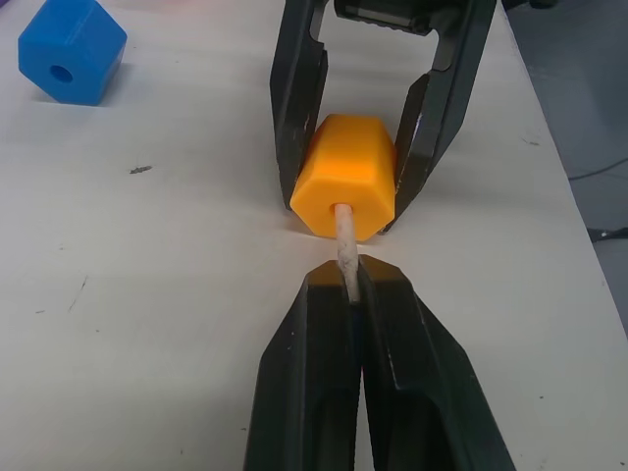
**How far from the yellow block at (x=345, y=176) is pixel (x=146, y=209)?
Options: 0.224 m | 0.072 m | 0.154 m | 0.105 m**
0.072 m

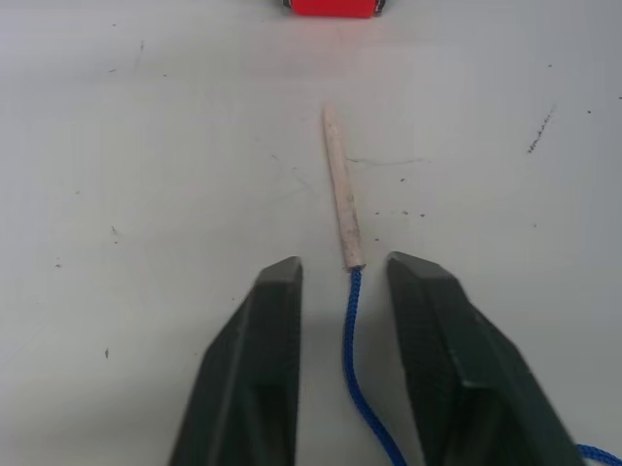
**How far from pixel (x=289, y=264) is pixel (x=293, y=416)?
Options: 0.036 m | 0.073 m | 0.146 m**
0.036 m

